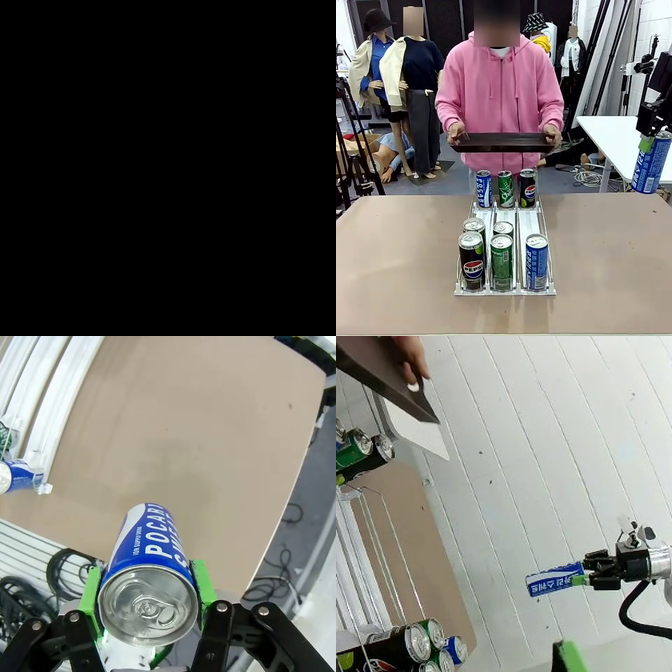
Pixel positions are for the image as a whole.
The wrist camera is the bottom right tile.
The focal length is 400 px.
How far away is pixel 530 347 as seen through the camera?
6.992ft

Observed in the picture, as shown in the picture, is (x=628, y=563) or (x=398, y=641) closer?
(x=398, y=641)

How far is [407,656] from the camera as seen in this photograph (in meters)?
0.485

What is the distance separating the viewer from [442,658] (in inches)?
22.46

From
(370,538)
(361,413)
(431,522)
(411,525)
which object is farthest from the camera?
(361,413)

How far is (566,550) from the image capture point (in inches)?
81.72

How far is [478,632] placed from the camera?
214.5 centimetres

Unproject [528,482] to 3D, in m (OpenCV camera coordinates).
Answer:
(0.133, -0.115, 2.122)

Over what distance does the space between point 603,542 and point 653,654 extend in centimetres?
66.5

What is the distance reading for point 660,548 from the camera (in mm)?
832

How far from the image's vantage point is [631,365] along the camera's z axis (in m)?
2.055

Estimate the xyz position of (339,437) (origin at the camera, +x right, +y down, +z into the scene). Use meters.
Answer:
(-0.238, -0.100, 0.541)

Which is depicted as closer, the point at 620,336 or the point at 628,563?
the point at 628,563

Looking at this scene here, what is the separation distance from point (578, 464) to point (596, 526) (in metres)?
0.340

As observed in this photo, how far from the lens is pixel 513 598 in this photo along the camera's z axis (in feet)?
6.930

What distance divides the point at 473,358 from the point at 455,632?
1.659 meters

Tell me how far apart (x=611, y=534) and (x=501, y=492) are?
63.2 centimetres

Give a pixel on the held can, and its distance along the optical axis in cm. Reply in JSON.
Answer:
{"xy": [552, 583], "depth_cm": 85.2}
